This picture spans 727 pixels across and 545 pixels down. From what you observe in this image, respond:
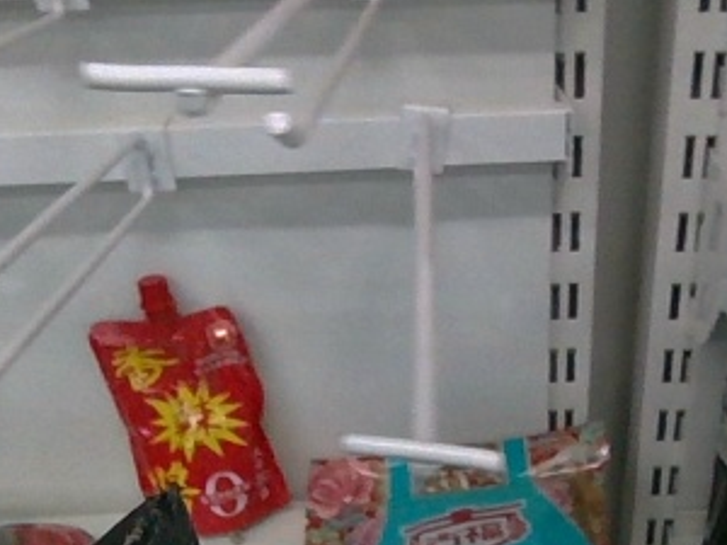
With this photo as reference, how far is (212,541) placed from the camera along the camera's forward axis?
0.642m

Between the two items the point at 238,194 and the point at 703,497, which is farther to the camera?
the point at 703,497

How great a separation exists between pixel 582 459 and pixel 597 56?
257 millimetres

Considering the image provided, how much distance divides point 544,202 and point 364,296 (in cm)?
12.3

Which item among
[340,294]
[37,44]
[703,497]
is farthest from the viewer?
[703,497]

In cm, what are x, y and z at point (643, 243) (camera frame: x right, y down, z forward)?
(17.7, -1.8, 60.4)

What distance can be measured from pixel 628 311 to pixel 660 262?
0.059 meters

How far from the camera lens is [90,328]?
61.5cm

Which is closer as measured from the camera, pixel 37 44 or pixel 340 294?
pixel 37 44

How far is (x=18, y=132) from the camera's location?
53.7 cm

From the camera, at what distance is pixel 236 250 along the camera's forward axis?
58.6 centimetres

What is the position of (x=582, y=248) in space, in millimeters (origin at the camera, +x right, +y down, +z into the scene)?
(136, -15, 596)

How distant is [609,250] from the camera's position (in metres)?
0.615

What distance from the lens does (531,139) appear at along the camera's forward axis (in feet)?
1.720

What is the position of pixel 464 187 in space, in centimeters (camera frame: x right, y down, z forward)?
(5.9, -4.8, 56.7)

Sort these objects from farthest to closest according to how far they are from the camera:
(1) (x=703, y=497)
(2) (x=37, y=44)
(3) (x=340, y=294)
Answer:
(1) (x=703, y=497)
(3) (x=340, y=294)
(2) (x=37, y=44)

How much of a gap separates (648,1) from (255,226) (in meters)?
0.257

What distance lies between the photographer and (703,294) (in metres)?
0.572

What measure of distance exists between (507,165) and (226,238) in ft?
0.549

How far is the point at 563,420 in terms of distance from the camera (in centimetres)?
65.2

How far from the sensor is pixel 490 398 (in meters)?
0.641

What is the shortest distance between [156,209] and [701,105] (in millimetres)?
314
